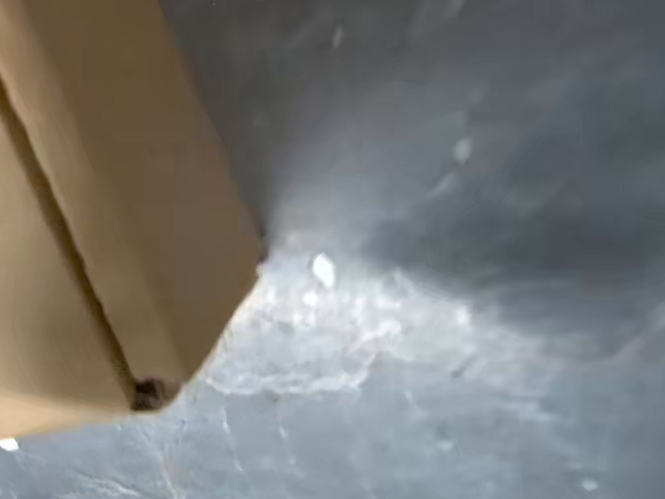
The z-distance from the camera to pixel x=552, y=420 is 5.7 in.
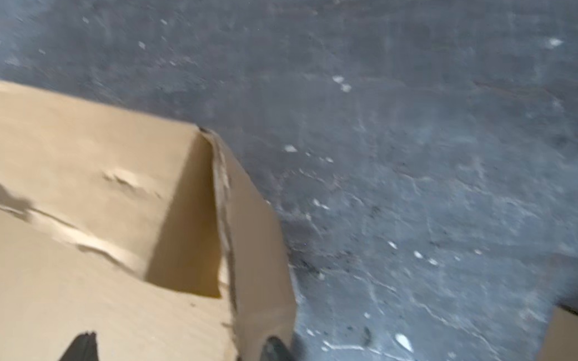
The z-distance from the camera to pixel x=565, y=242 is 9.7 in.
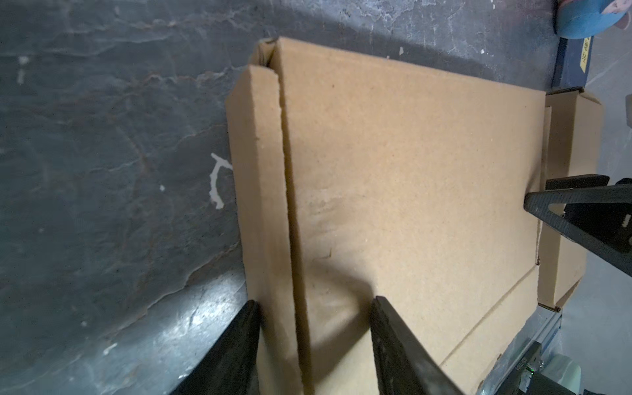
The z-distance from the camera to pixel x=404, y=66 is 3.9 in.
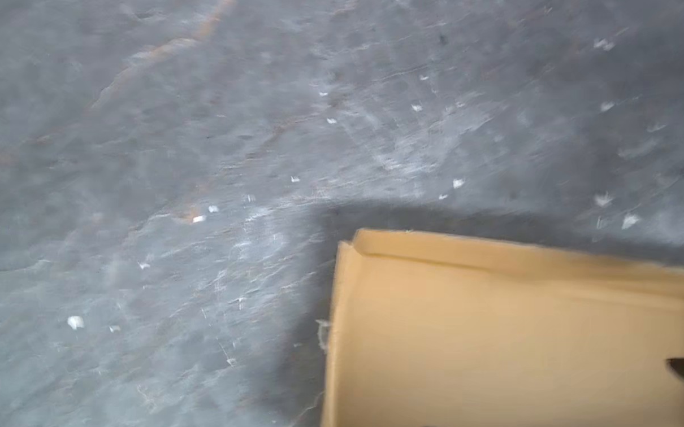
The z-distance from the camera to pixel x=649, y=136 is 14.6 in.
